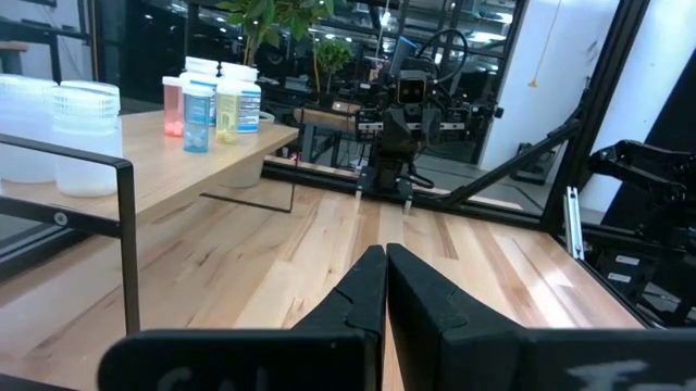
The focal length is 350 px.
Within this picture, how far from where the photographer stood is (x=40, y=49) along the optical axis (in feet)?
11.77

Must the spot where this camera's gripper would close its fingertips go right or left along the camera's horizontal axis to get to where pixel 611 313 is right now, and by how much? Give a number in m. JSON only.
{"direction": "right", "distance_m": 0.349}

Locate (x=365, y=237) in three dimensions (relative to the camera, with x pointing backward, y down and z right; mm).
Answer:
(-578, 62, 24)

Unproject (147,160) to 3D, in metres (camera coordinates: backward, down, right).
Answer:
(-0.298, -0.034, -0.174)

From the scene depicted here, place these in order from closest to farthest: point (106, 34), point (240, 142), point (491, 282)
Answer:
point (240, 142), point (491, 282), point (106, 34)

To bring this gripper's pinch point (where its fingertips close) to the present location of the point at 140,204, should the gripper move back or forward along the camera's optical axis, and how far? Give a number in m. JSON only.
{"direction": "forward", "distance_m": 0.107}

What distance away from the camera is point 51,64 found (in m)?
3.71

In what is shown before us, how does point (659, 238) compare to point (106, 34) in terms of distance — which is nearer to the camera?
point (659, 238)

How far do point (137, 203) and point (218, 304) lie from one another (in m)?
0.18

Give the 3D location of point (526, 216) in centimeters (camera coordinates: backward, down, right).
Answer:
(-77.7, 3.8, 38.9)

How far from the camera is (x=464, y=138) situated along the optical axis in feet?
1.92

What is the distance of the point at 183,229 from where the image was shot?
0.50 meters

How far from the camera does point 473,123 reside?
58.4 centimetres

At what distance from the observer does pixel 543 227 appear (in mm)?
753

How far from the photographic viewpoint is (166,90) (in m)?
0.36

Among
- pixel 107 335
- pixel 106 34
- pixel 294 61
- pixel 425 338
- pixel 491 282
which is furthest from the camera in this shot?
pixel 106 34

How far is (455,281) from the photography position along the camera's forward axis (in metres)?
0.49

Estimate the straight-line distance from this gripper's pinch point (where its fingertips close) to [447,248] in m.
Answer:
0.51

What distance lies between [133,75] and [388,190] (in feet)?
14.55

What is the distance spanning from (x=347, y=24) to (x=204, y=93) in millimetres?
3122

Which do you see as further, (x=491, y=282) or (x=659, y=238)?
(x=659, y=238)

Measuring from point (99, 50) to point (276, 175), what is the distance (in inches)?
178.93

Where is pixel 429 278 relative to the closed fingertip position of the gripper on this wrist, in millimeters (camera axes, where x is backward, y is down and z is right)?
(30, -1, 7)

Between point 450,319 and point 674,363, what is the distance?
0.03 metres

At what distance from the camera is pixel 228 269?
425 mm

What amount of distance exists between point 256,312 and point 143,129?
0.24 metres
